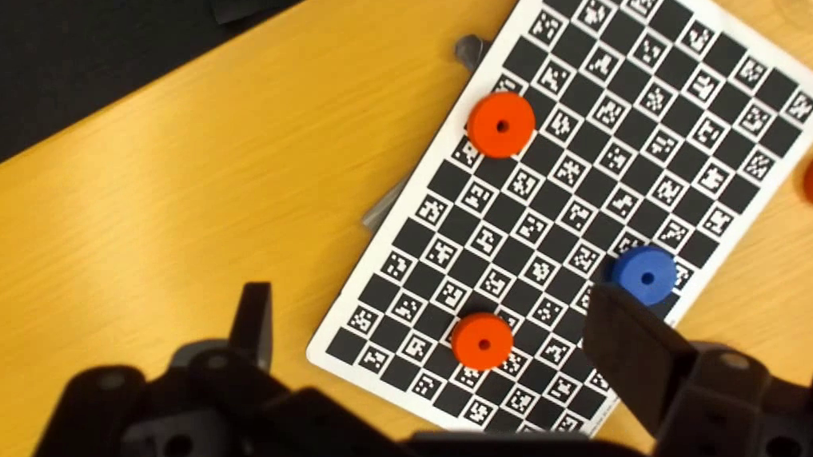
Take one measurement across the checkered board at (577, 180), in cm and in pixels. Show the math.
Physical size ~ 29.9 cm
Edges: (408, 411), (709, 0)
Size in the image = sqrt((709 - 408)**2 + (411 - 0)**2) = 509 px
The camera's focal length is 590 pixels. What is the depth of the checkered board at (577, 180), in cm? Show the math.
Distance = focal length * physical size / size in the image = 590 * 29.9 / 509 = 34.7 cm
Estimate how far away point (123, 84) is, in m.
1.396
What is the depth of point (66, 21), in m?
1.373
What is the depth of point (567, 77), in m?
0.335
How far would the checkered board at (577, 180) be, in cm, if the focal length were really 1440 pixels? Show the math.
Distance = focal length * physical size / size in the image = 1440 * 29.9 / 509 = 84.6 cm
